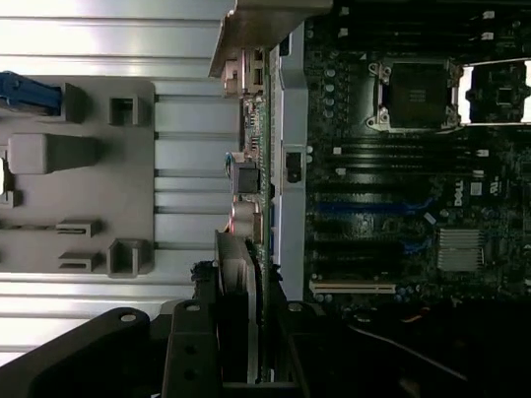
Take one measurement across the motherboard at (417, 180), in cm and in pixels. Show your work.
Real span ≈ 30.9 cm
Endpoints: (417, 6), (418, 303)
Apparent span = sqrt((418 - 417)^2 + (303 - 6)^2) = 297 px
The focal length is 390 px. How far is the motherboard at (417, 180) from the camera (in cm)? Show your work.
Distance from the camera = focal length * real span / apparent span = 390 * 30.9 / 297 = 40.6 cm
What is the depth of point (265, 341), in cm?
11.9
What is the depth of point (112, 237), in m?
0.42
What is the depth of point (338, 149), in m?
0.38
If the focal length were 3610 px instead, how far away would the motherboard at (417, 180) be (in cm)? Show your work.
Distance from the camera = focal length * real span / apparent span = 3610 * 30.9 / 297 = 375.6 cm
